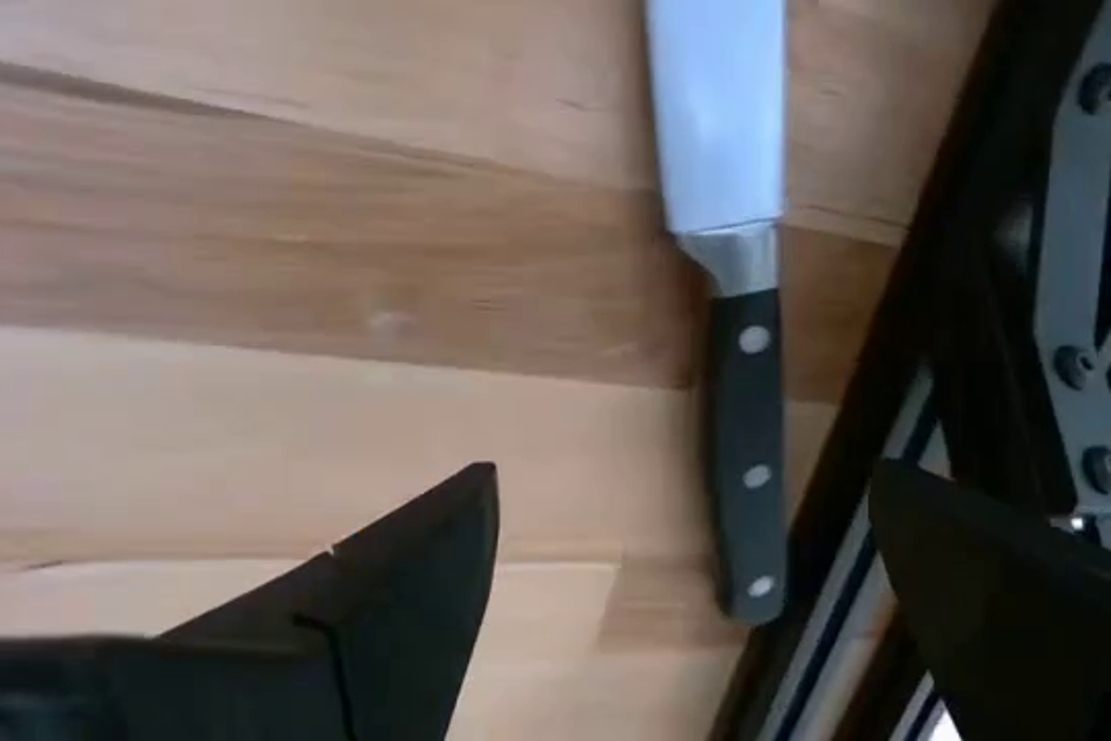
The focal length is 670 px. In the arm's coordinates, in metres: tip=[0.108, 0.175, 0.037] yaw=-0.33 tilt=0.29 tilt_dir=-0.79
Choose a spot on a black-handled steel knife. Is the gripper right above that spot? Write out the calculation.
Black-handled steel knife: at (731, 309)
Where the gripper would land: (606, 319)
Gap right in the image ≈ 0.027 m
Gap up in the image ≈ 0.006 m
Image right, in the arm's axes = (cos(yaw), sin(yaw)) = (cos(-0.33), sin(-0.33)) = (0.946, -0.324)
Image up, in the arm's axes = (-sin(yaw), cos(yaw)) = (0.324, 0.946)
Move = gap right × image right + gap up × image up = 0.027 × (0.946, -0.324) + 0.006 × (0.324, 0.946) = (0.027, -0.003) m
Target = tip + move = (0.108, 0.175) + (0.027, -0.003) = (0.135, 0.172) m
Distance to move = √(0.027² + (-0.003)²) = 0.027 m
Lined up (within 0.02 m)? 0.027 ≥ 0.02, so no
